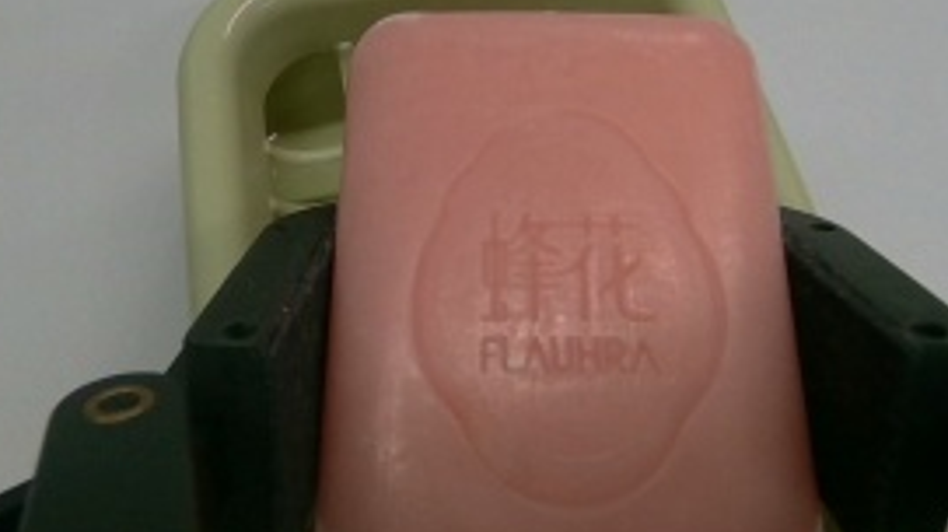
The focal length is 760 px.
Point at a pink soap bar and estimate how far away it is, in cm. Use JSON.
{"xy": [571, 484], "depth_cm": 6.6}
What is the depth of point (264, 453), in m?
0.066
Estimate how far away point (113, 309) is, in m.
0.127
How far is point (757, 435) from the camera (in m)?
0.069
